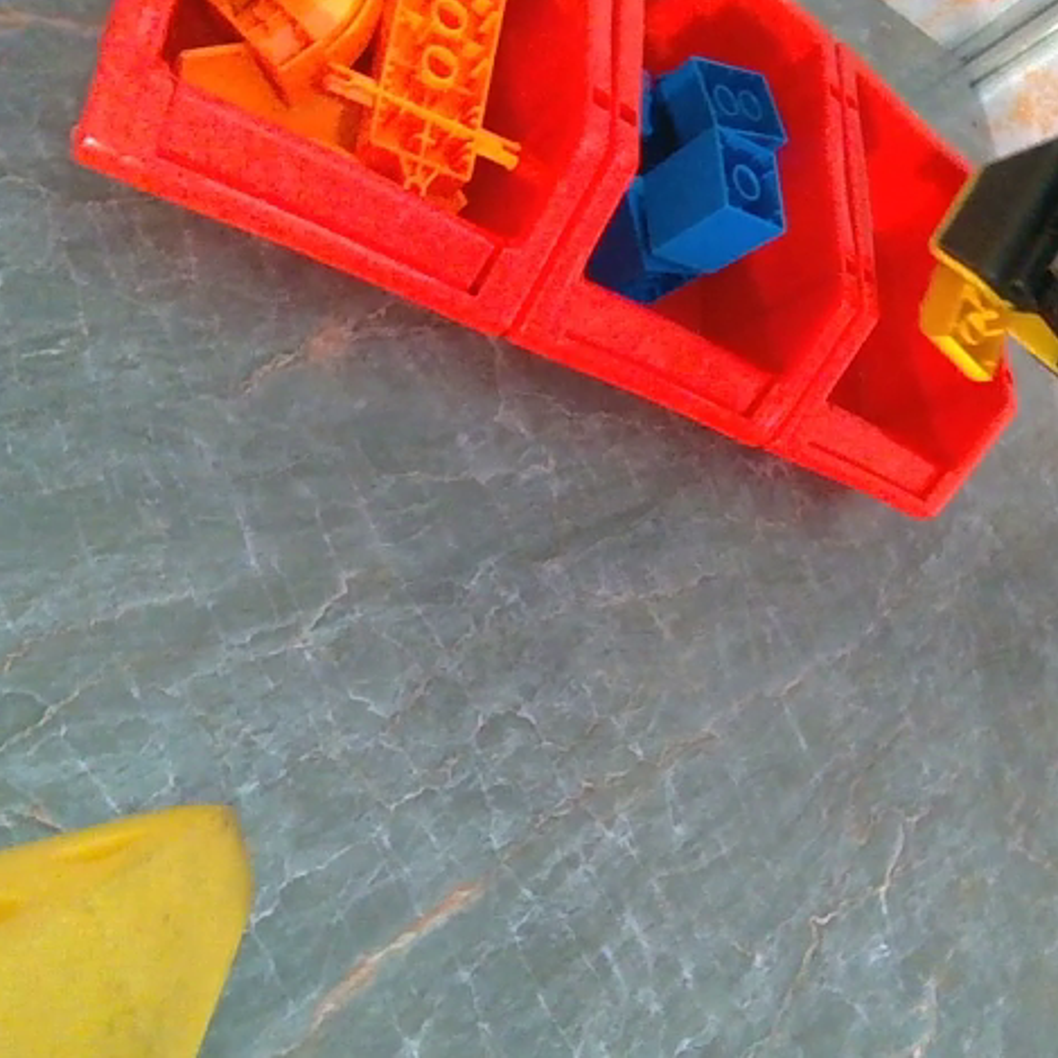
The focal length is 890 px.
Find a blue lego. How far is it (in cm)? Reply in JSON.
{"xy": [621, 267], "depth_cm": 33.3}
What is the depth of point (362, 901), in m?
0.234
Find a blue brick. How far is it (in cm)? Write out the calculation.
Pixel: (711, 199)
Edge pixels: (709, 132), (719, 269)
Apparent size = √((719 - 709)² + (269 - 132)²) = 137 px
Real size ≈ 4.8 cm
Distance from the camera = focal length × real size / apparent size = 890 × 4.8 / 137 = 31.2 cm
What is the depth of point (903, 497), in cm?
40.8
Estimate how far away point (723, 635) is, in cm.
35.3
